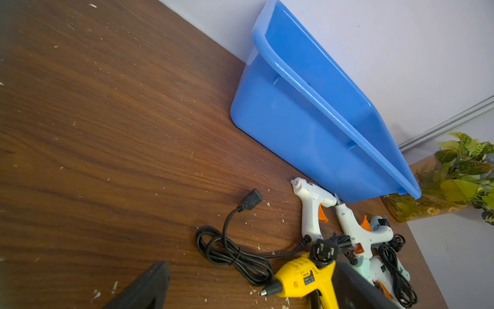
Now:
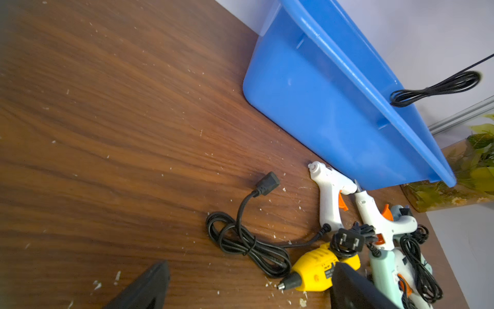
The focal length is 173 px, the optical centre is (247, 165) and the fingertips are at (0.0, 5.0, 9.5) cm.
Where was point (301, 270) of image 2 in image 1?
[282, 278]
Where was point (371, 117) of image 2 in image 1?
[342, 140]
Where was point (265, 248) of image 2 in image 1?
[249, 258]
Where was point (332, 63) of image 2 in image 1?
[304, 97]
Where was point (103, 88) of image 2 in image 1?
[105, 119]
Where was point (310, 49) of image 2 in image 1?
[285, 85]
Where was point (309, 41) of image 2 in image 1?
[283, 79]
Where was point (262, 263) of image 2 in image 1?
[247, 272]
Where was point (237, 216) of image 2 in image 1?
[223, 229]
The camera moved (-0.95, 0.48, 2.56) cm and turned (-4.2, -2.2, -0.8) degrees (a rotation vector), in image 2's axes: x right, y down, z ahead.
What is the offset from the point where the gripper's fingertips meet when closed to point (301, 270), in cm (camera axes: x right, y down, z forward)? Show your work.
Match in image 1: (282, 278)
Lens distortion: small
Corrected for the turn = (282, 278) rotated by (4.2, 2.2, 0.8) degrees = (286, 262)
Disparity in x = 286 − 301 = -15 px
Pixels from centre = 286 − 247 = 39 px
Depth = (focal length × move right − pixels from centre × move ahead) ÷ disparity = (173 × (-0.95) − 39 × 2.56) ÷ (-15) = (-164.35 − 99.84) ÷ (-15) = -264.19 ÷ (-15) = 17.6 cm
Right of the camera ≈ 5.5 cm
Down from the camera ≈ 9.9 cm
Offset = (right, down, depth) − fingertips = (5.5, 9.9, 17.6) − (0.0, 5.0, 9.5) = (5.5, 4.9, 8.1) cm
Is that point where the fingertips would close? no
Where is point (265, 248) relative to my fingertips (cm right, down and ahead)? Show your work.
Match in image 1: (249, 258)
Lens distortion: small, but non-square pixels can throw off triangulation
Estimated depth ≈ 16.8 cm
Right of the camera ≈ 1.7 cm
Down from the camera ≈ 7.4 cm
Offset = (right, down, depth) − fingertips = (1.7, 7.4, 16.8) − (0.0, 5.0, 9.5) = (1.7, 2.4, 7.3) cm
Is that point where the fingertips would close? no
